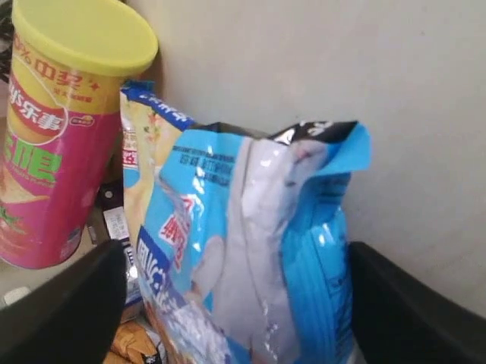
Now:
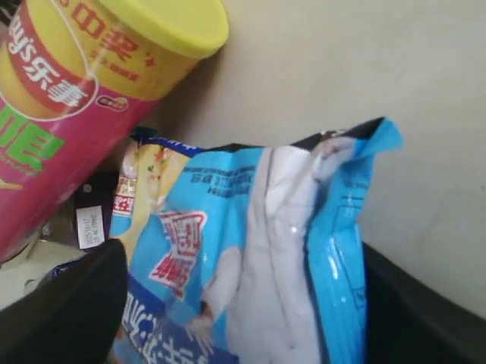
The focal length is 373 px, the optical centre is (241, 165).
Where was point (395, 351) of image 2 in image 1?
on the gripper
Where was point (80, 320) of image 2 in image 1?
on the gripper
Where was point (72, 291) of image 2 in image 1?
on the gripper
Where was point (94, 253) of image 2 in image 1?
on the gripper
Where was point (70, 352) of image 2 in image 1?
on the gripper
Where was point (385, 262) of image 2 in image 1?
on the gripper
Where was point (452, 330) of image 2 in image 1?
on the gripper
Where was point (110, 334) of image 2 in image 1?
on the gripper
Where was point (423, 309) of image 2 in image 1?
on the gripper
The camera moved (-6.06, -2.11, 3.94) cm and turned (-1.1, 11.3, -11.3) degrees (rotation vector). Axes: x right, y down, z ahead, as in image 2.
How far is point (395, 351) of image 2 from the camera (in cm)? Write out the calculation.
Same point in image 1: it moves with the camera, so can't triangulate
Depth by eye ≈ 8.5 cm
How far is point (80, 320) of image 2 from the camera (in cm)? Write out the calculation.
Same point in image 1: it moves with the camera, so can't triangulate
Depth by eye ≈ 8.2 cm
